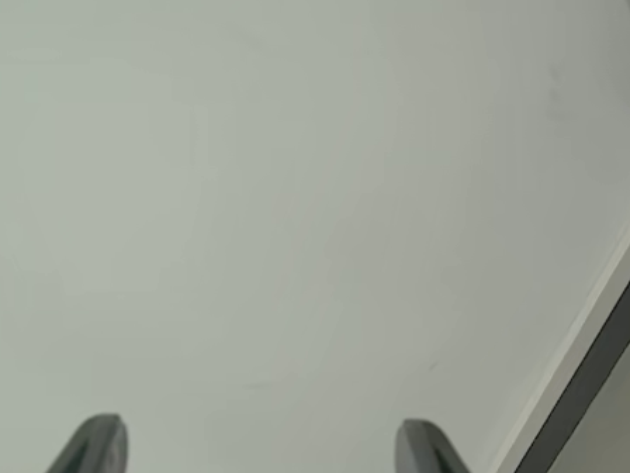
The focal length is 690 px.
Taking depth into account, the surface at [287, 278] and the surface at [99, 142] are 21 centimeters apart.
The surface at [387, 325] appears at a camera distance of 72 centimeters.
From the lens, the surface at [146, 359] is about 71 centimeters away.
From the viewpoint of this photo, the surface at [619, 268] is 72 centimeters away.
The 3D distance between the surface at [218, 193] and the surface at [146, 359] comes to 19 centimeters.
